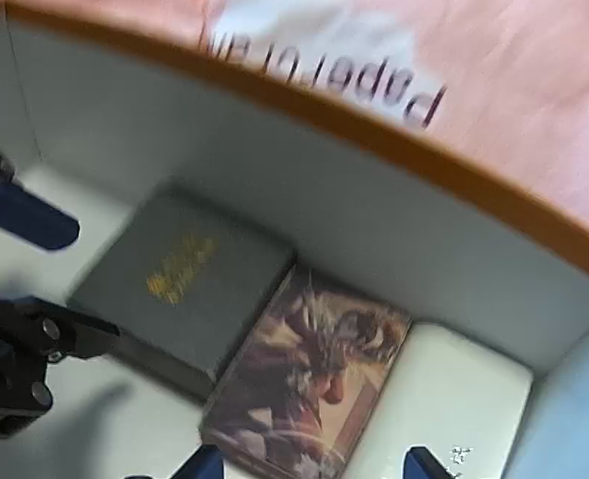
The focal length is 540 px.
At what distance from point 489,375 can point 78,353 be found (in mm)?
159

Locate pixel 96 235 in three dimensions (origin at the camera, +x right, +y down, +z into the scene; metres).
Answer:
(-0.101, -0.004, 0.270)

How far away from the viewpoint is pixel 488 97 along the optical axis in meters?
0.259

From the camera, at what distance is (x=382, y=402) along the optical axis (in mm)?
211

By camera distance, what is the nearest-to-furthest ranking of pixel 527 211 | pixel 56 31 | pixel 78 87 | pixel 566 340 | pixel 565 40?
1. pixel 527 211
2. pixel 566 340
3. pixel 56 31
4. pixel 78 87
5. pixel 565 40

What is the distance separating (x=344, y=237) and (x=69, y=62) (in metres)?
0.143

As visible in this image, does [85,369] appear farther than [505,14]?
No

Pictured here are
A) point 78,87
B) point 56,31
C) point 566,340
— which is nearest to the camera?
point 566,340

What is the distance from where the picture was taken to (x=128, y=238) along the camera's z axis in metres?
0.234

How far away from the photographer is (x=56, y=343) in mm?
154

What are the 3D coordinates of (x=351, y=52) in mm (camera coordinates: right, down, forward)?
(30, -102, 287)

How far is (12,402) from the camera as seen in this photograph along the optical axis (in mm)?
121

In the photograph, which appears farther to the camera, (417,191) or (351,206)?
(351,206)

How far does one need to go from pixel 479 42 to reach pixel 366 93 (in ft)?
0.220

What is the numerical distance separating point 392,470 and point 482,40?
217mm

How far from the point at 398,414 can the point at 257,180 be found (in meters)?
0.108

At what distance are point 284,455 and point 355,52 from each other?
0.679 feet

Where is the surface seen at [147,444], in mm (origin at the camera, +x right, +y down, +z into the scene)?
(-62, 84, 212)

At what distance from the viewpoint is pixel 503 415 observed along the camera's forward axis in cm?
20.1

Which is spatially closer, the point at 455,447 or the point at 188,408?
the point at 455,447

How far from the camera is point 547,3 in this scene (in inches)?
10.67

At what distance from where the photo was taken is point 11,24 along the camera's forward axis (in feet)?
0.727

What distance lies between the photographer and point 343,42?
0.290 m
